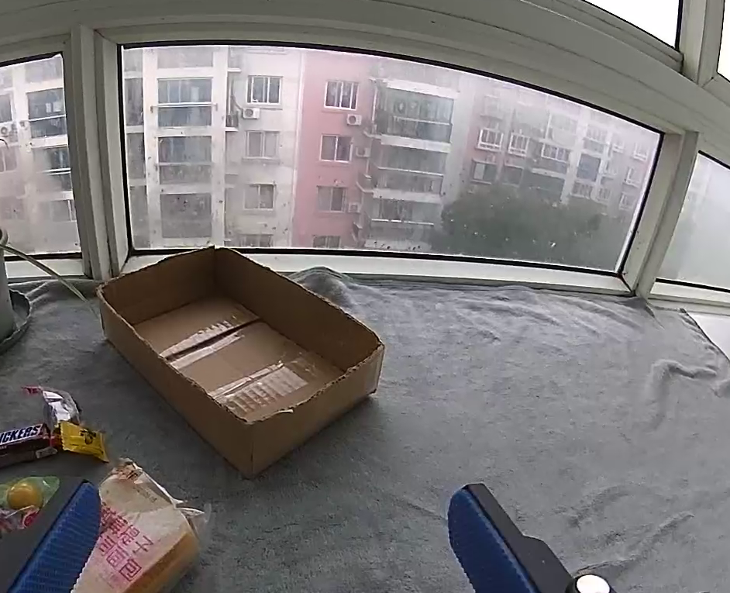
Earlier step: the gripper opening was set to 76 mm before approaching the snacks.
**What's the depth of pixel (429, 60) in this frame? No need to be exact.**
About 558 millimeters

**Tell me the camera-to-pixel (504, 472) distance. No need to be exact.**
About 400 millimeters

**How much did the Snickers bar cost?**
I can't tell its price from the photo.

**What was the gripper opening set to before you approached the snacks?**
76 mm.

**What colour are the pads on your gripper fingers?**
Blue and black.

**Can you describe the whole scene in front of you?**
An open, empty cardboard box sits on a grey cloth beside a window. Some packaged snacks and a wrapped piece of bread lie to the left, near my gripper. Outside the window are pale and pink apartment buildings and a tree.

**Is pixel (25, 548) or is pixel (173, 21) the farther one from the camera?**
Pixel (173, 21)

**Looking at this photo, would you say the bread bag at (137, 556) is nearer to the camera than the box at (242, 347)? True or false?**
True

